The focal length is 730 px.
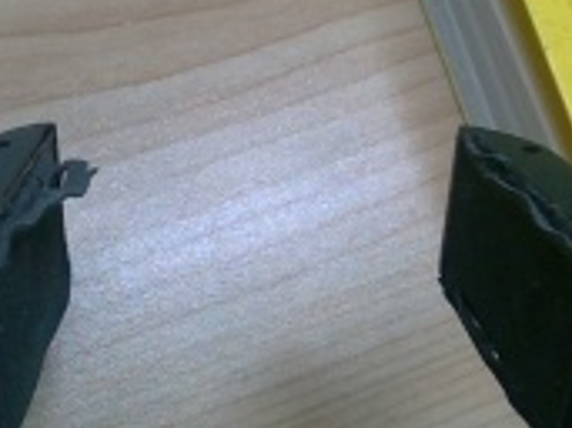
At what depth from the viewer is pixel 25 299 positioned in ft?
0.266

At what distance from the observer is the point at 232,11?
0.498ft

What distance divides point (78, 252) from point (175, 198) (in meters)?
0.020

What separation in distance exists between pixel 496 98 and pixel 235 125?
0.180 feet

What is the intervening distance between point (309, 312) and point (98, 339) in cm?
3.7

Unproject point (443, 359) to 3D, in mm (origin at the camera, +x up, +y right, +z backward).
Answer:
(-26, 27, -134)

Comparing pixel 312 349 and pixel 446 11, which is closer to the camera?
pixel 312 349

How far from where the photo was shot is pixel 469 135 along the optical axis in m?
0.100

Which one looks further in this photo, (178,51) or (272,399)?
(178,51)

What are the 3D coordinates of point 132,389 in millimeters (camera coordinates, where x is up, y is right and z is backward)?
(-27, -24, -111)

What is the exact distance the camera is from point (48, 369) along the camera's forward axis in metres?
0.108

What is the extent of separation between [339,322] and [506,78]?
0.061m

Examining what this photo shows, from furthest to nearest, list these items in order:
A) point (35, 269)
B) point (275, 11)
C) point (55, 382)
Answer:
point (275, 11)
point (55, 382)
point (35, 269)

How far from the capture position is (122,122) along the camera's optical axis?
0.131m

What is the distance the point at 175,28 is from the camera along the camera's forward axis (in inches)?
5.69

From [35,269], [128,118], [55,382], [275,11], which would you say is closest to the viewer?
[35,269]

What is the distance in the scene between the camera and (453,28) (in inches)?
6.48

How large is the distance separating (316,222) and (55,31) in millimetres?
61

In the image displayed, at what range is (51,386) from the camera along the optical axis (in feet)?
0.352

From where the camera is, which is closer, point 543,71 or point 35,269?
point 35,269

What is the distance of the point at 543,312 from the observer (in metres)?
0.083

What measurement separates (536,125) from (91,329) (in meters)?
0.091

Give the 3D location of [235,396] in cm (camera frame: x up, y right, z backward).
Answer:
(-2.9, -0.8, -11.7)
